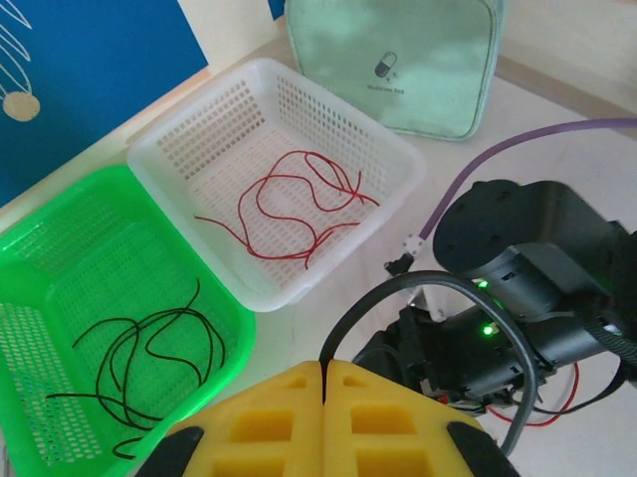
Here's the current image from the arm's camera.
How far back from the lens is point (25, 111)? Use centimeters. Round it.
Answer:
46cm
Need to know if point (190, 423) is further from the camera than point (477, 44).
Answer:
Nope
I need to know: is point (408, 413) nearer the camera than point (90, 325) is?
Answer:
Yep
